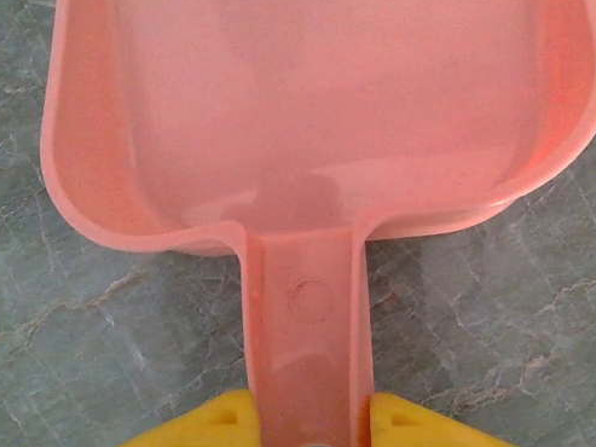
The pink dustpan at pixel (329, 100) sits 144 millimetres from the camera.
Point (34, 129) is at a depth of 159 millimetres.
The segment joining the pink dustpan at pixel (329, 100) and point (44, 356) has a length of 119 millimetres.
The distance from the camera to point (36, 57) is 162 millimetres.
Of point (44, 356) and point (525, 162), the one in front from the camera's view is point (525, 162).
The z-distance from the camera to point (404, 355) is 133 millimetres.
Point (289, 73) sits 148 millimetres from the camera.
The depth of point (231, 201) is 145 millimetres.
